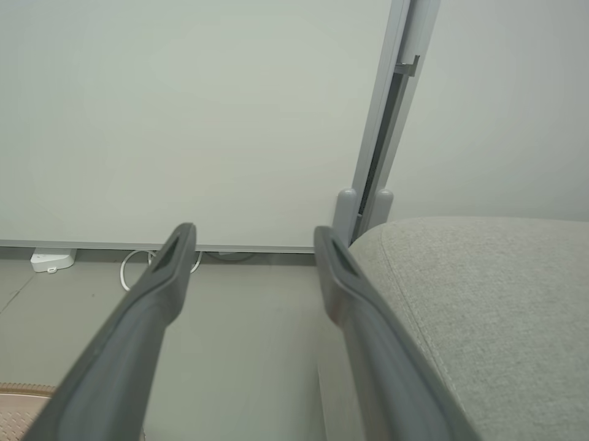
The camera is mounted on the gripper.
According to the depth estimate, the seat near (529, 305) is 250mm from the camera.
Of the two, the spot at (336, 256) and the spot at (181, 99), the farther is the spot at (181, 99).
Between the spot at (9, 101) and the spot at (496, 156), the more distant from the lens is the spot at (496, 156).
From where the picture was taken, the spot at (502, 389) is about 200mm away.
